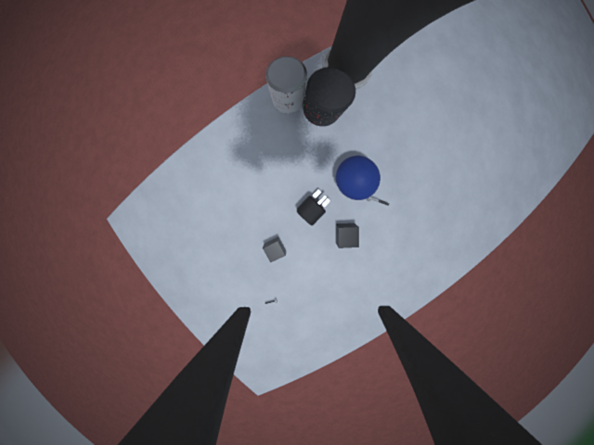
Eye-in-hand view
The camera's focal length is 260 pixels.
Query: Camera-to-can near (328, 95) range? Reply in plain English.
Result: The can near (328, 95) sits about 306 mm away.
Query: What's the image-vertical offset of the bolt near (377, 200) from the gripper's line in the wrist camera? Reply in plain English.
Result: Estimate: 16 mm up.
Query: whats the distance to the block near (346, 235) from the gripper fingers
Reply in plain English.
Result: approx 304 mm
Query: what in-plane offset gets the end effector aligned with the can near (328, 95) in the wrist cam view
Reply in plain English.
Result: Correction is 29 mm to the right and 169 mm up.
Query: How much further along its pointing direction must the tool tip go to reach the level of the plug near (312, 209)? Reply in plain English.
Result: The plug near (312, 209) is 285 mm ahead.
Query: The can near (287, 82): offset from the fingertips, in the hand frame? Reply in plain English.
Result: 23 mm to the left, 182 mm up and 199 mm forward to reach the can near (287, 82).
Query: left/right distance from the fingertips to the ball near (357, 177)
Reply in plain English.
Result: 79 mm to the right or so.
